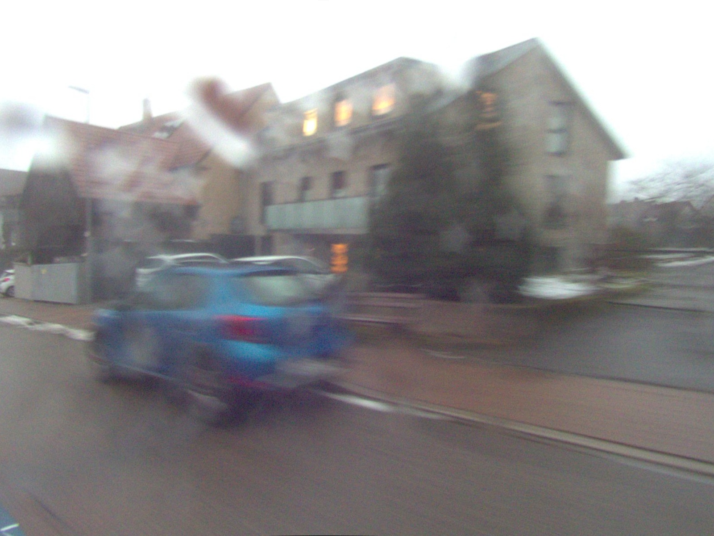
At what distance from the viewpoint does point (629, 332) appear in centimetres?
728

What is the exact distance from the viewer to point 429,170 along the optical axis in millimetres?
8700

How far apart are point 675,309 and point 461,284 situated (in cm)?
386

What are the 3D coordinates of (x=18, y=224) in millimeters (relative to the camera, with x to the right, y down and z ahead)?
(-24821, -3122, 31023)

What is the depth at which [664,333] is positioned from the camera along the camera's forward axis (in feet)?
23.0

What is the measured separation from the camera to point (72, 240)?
74.7ft

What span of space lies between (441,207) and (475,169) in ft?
2.73

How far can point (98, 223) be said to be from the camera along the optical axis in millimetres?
17718

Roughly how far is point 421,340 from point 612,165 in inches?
629

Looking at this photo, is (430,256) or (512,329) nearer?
(512,329)

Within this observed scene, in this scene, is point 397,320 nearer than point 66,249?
Yes

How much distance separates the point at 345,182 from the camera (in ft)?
59.2

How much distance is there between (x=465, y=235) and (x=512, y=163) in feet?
4.63

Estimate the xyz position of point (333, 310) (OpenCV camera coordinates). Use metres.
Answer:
(-0.27, 0.47, 4.98)

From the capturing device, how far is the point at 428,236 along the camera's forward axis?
830 centimetres

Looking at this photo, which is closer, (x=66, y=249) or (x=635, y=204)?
(x=635, y=204)

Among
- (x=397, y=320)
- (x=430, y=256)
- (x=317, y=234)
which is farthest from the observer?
(x=317, y=234)

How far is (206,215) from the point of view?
21247mm

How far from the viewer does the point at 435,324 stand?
8.33m

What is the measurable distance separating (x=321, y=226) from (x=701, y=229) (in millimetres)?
14025

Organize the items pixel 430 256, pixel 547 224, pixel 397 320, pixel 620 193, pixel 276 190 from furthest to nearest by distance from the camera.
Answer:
1. pixel 276 190
2. pixel 620 193
3. pixel 430 256
4. pixel 397 320
5. pixel 547 224

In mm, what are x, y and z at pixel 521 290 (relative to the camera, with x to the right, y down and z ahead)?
(2699, 358, 7543)

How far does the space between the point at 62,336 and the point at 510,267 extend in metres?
10.0
